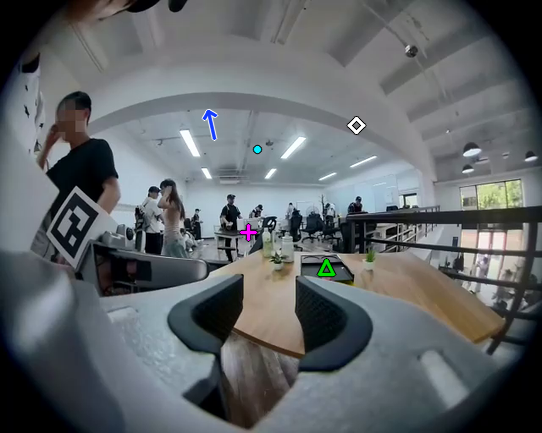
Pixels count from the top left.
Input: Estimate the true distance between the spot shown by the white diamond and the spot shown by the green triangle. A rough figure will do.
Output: 6 feet.
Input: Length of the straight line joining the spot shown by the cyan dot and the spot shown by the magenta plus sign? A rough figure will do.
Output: 10 feet.
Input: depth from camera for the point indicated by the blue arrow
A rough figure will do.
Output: 7 feet.
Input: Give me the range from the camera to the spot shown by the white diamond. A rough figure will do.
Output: 4 feet.
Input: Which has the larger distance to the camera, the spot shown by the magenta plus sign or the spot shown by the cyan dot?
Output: The spot shown by the cyan dot.
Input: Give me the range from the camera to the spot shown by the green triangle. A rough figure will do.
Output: 2 feet.
